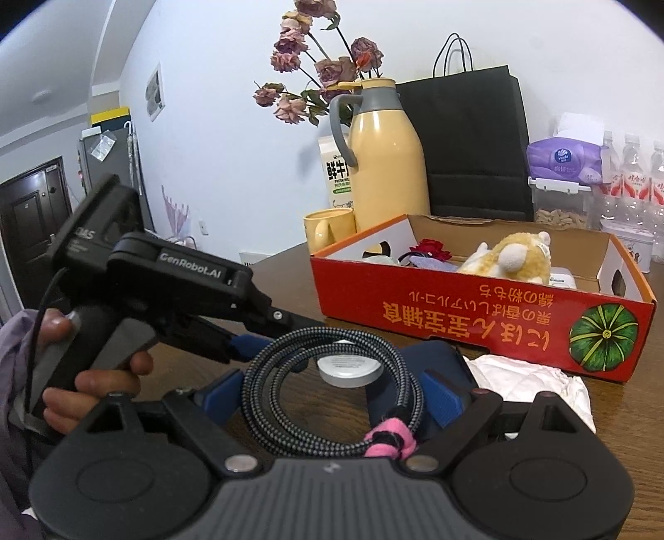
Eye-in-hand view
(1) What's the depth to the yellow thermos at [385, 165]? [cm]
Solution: 46 cm
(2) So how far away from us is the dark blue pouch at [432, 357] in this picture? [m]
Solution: 0.20 m
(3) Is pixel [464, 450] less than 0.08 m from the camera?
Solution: yes
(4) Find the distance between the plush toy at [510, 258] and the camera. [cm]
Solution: 20 cm
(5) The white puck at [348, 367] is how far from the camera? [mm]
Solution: 151 mm
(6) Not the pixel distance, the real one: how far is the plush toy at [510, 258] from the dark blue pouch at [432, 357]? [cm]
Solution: 9 cm
